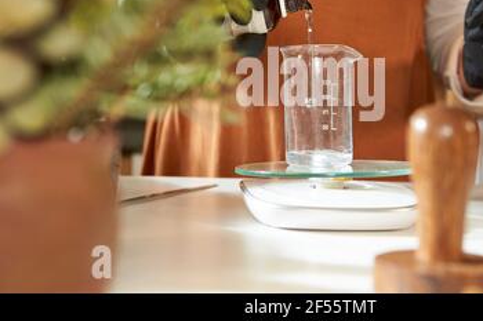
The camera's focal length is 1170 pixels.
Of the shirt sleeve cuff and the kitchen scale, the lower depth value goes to the kitchen scale.
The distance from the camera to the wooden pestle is 70.0cm.
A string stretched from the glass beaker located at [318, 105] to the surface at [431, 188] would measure 45.2cm.
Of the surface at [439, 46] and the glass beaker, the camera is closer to the glass beaker.
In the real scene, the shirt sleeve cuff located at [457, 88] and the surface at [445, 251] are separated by 80.2cm, point to point.
